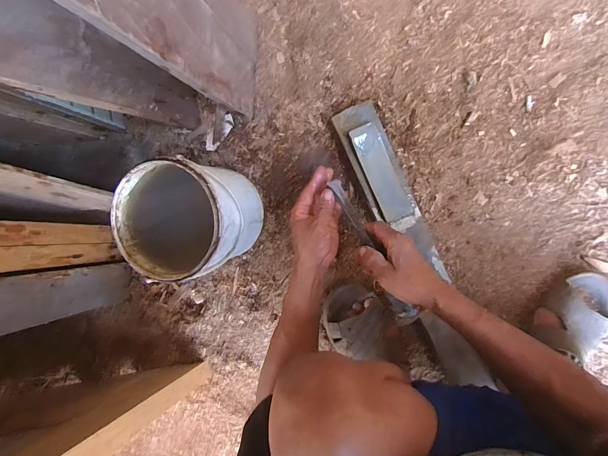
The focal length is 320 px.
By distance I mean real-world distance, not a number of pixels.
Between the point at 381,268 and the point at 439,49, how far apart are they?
42.7 cm

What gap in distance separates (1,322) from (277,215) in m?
0.421

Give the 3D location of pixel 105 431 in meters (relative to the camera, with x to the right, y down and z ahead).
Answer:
(-0.242, 0.248, 0.387)

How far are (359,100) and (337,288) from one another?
0.355m

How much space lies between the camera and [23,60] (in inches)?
14.56

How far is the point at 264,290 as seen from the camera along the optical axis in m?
0.629

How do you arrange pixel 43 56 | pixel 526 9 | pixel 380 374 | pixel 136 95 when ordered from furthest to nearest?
pixel 526 9 > pixel 136 95 > pixel 43 56 > pixel 380 374

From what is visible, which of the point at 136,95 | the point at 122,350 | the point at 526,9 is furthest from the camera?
the point at 122,350

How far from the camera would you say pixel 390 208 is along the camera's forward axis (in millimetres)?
563

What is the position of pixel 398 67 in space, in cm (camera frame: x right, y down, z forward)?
(17.4, -29.5, 58.3)

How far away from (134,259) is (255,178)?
255 millimetres

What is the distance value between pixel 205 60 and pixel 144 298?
1.521 feet

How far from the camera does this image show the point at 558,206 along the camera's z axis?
57.7 cm

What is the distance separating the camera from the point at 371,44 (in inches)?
23.08

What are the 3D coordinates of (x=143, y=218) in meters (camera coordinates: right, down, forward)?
(-0.381, -0.022, 0.748)

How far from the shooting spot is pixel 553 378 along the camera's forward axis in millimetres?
335

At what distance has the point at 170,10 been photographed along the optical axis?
0.412m

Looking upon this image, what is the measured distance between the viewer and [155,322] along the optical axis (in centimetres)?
64.2

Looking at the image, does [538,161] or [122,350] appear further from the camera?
[122,350]

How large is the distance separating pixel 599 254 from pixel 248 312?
2.155 ft

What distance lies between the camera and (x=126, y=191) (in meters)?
0.477

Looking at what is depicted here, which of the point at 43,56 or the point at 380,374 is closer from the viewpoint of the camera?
the point at 380,374
